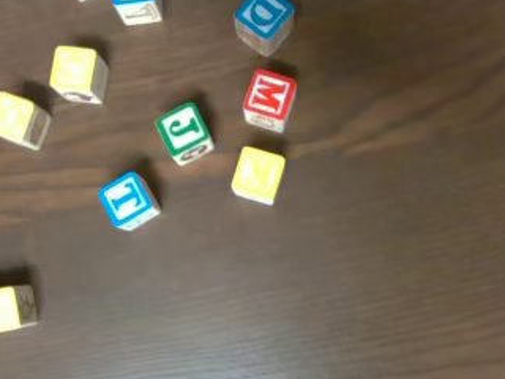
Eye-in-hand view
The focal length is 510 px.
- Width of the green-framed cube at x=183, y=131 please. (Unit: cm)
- roughly 2.9 cm
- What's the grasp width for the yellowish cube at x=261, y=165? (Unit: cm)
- roughly 3.0 cm
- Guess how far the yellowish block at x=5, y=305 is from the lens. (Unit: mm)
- roughly 363 mm
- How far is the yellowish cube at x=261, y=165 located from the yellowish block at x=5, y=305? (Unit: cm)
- roughly 20.5 cm
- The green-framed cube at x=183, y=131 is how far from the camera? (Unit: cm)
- roughly 35.4 cm
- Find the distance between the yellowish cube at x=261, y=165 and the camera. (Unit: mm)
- roughly 348 mm
